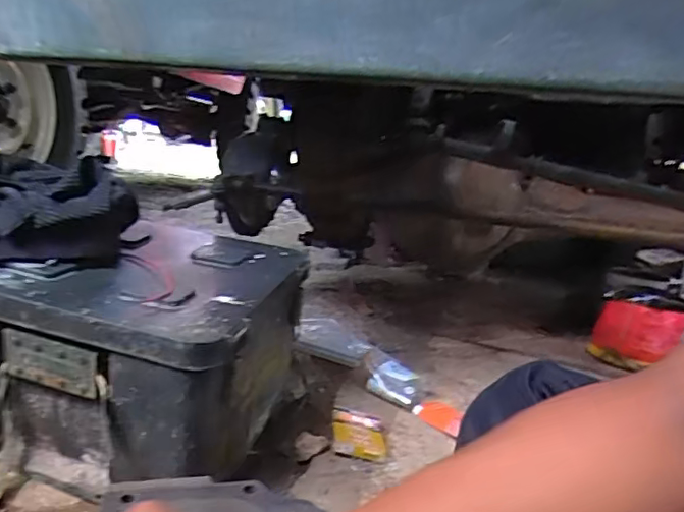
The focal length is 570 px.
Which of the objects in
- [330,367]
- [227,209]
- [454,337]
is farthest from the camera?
[454,337]

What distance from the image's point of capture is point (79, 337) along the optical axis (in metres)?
0.53

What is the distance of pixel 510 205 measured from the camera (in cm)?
107.8

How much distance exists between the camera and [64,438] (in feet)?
1.93

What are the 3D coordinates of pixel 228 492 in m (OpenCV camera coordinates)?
(-0.089, 0.188, 0.430)

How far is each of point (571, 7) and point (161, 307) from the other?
481 mm

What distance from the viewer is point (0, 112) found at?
147.9 cm

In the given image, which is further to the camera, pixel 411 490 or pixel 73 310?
pixel 73 310

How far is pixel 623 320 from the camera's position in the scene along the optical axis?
50.68 inches

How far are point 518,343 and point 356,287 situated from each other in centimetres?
44.5

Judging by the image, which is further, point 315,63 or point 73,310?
point 315,63

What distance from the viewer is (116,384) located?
0.54m

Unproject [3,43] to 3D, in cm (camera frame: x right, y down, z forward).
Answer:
(-40.7, -25.6, 66.8)

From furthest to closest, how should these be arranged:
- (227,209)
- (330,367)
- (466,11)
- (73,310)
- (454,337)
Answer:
(454,337)
(227,209)
(330,367)
(466,11)
(73,310)

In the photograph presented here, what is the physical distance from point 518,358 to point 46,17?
106.1cm

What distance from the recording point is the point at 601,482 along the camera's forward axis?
31.0 cm

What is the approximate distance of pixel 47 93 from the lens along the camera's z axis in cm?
157.9

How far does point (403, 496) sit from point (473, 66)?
1.510 ft

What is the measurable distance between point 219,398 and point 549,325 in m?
1.22

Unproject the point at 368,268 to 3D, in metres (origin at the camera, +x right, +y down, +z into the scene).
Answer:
(0.074, 0.045, 1.824)

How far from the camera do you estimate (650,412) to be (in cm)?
32.4

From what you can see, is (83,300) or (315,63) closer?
(83,300)

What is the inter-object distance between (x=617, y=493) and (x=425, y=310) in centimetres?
118.6
